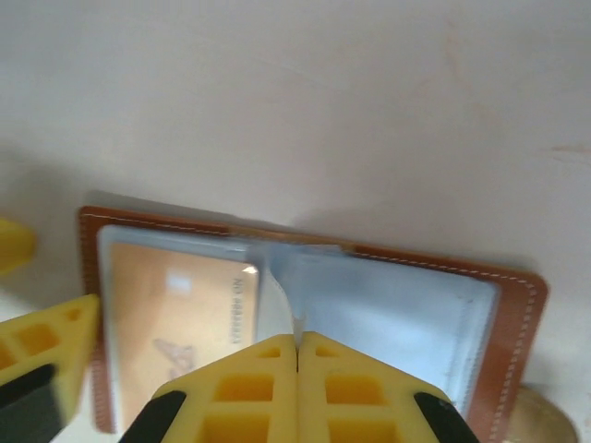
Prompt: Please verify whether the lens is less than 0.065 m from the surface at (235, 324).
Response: no

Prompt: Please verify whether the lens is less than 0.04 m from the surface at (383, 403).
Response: no

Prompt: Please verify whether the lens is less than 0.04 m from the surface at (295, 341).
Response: no

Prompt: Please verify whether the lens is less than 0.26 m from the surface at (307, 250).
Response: yes

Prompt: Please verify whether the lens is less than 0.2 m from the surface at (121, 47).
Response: yes

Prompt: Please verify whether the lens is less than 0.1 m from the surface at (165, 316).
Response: no

